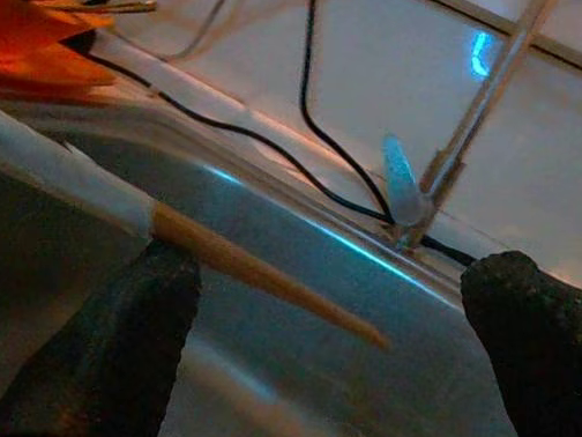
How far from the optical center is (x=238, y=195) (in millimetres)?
386

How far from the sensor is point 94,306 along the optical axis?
73mm

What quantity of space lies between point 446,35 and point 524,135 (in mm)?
113

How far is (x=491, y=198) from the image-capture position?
422mm

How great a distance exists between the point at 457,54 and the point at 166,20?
302mm

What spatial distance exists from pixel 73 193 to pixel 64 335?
0.035 metres

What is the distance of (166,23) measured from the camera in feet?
1.634

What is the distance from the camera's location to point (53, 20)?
325 millimetres

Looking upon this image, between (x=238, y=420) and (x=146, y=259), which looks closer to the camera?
(x=146, y=259)

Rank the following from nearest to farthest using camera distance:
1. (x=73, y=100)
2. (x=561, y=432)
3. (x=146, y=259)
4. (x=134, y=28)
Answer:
(x=561, y=432) → (x=146, y=259) → (x=73, y=100) → (x=134, y=28)

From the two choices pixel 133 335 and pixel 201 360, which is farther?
pixel 201 360

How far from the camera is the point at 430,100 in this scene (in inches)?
16.52

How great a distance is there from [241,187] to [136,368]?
1.053 feet

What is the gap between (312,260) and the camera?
1.236 ft

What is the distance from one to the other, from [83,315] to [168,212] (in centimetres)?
3.1

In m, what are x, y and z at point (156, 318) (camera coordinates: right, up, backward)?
(-0.023, -0.017, -0.078)

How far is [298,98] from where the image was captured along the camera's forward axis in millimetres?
463

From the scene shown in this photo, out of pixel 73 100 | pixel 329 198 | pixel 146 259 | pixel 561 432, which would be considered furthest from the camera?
pixel 329 198

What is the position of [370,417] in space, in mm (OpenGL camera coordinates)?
(66, -167, -378)

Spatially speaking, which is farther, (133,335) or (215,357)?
(215,357)

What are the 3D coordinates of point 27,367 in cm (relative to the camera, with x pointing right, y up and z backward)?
(-3.6, -2.0, -6.2)

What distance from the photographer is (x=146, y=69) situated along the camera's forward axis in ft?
1.658

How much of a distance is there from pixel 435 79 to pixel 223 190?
216mm
